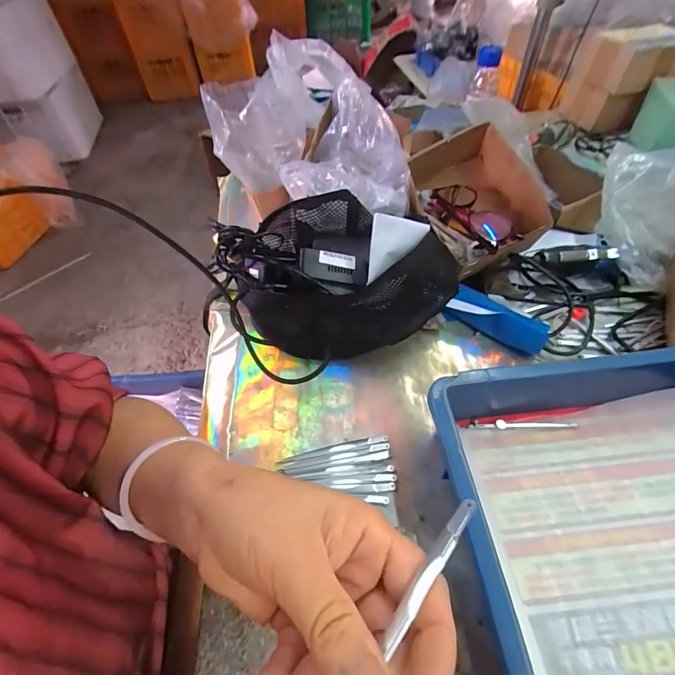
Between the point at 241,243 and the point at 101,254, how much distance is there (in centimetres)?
153.3

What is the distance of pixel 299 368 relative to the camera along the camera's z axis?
43.3 centimetres

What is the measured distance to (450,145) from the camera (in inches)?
17.64

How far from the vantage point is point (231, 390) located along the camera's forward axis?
1.364 feet

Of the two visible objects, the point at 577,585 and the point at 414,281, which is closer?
the point at 577,585

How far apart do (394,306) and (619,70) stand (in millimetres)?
671

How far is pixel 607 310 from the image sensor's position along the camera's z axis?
45.1cm

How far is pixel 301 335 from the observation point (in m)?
0.402

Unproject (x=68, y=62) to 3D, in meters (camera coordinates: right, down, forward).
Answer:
(-1.491, -1.525, 2.070)

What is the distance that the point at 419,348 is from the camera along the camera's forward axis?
1.419ft

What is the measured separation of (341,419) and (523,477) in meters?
0.176

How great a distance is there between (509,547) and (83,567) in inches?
12.29

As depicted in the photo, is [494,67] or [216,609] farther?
[494,67]

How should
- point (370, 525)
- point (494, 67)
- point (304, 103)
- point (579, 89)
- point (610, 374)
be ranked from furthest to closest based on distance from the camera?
point (579, 89)
point (494, 67)
point (304, 103)
point (610, 374)
point (370, 525)

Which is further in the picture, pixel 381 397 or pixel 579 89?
pixel 579 89

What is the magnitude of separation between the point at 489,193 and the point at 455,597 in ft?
1.507

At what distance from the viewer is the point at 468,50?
51.97 inches

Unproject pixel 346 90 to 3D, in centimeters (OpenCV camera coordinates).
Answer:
(1.1, -29.3, 44.3)

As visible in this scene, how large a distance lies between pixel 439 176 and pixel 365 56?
1605mm

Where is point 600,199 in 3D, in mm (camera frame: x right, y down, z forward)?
(349, -184, 495)

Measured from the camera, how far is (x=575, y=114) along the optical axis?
78.9 cm

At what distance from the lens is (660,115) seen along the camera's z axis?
2.069 ft

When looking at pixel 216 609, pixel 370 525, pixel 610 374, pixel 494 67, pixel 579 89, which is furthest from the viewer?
pixel 579 89
